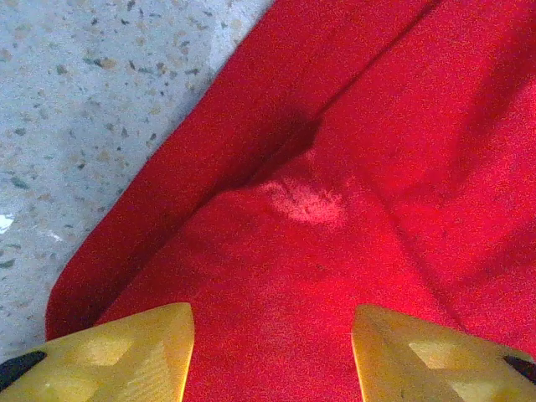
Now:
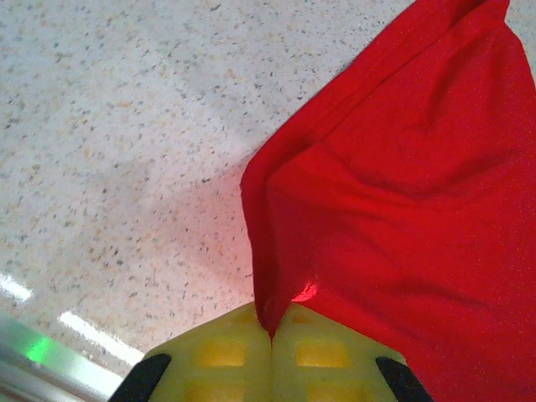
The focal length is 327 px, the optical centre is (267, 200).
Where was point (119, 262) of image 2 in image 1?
out of view
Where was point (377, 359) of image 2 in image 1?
on the gripper
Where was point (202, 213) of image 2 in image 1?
out of view
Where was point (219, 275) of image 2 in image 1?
out of view
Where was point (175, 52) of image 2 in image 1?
out of view
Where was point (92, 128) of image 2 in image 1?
out of view
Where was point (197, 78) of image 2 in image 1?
out of view
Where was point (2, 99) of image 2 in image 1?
out of view
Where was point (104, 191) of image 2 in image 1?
out of view
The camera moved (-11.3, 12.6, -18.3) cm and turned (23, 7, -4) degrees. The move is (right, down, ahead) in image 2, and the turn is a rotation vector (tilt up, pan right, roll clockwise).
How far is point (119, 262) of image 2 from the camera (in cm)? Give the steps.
Match in image 1: out of view, so can't triangulate
Depth by eye ≈ 20.9 cm
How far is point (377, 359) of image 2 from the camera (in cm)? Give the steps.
Match in image 1: it moves with the camera, so can't triangulate
Depth by eye ≈ 6.2 cm
